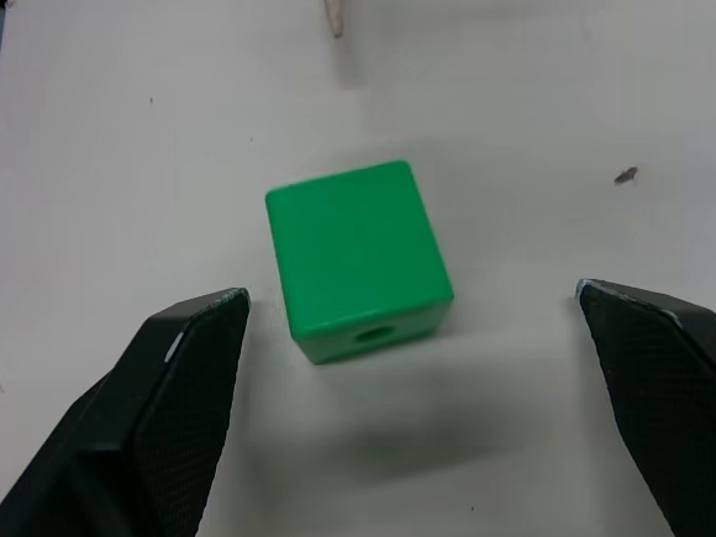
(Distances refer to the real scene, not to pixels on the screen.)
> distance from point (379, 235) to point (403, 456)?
Roughly 4.4 cm in a straight line.
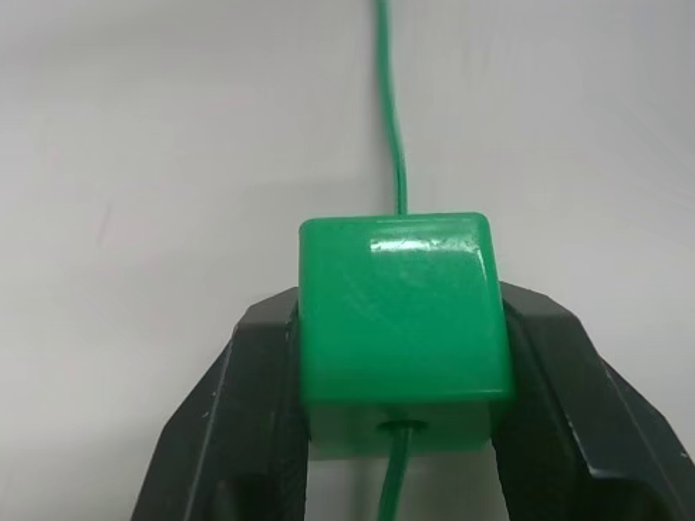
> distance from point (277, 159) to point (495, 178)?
Roughly 4.3 cm in a straight line.
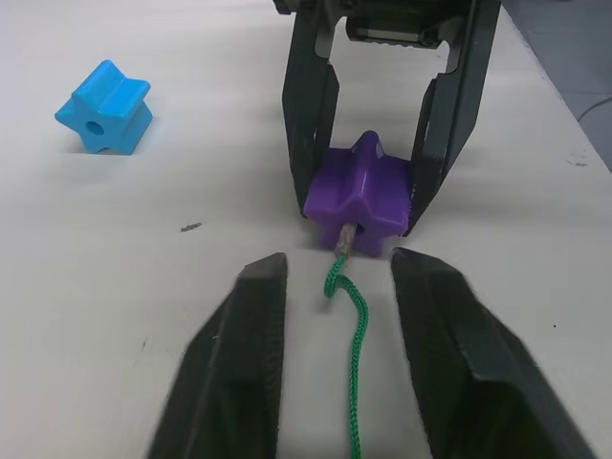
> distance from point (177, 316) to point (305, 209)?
Roughly 5.3 cm in a straight line.
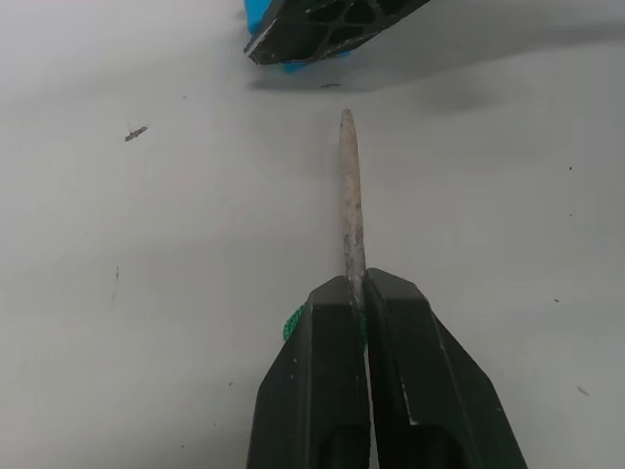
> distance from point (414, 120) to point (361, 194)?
Roughly 2.7 cm in a straight line.
